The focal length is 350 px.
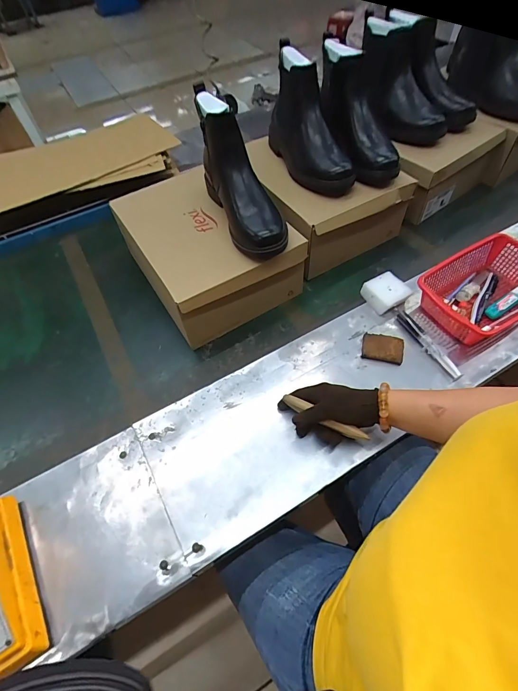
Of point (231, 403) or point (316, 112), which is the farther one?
point (316, 112)

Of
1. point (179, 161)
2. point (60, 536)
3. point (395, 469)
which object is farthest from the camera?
point (179, 161)

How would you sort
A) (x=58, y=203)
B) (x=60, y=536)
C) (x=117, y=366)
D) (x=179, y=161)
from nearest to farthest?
(x=60, y=536), (x=117, y=366), (x=58, y=203), (x=179, y=161)

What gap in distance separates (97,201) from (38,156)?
0.463 meters

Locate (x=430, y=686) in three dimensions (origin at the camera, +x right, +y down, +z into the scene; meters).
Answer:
(0.082, 0.163, 0.170)

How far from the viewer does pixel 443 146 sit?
2.422 feet

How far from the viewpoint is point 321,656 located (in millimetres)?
396

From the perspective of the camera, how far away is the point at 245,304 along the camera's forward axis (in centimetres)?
65.2

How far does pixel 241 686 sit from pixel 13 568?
2.822 feet

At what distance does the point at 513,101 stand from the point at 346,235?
0.501 m

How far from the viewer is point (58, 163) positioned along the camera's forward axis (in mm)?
1126

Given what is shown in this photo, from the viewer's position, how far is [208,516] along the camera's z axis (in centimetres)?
48.5

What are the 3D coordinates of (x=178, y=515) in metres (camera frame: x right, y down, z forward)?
(-0.111, 0.234, 0.488)

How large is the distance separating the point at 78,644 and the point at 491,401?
21.84 inches

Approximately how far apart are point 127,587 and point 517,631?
0.432 meters

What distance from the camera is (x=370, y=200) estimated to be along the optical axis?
0.666 metres

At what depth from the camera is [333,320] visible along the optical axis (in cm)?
65.2

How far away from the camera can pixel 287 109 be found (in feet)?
2.282

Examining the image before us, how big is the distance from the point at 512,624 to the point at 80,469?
0.523m

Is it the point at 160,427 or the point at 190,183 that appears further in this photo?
the point at 190,183

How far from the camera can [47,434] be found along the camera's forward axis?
59.0 centimetres

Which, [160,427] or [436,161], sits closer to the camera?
[160,427]

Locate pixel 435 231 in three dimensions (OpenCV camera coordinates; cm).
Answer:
(39.7, -25.6, 79.6)
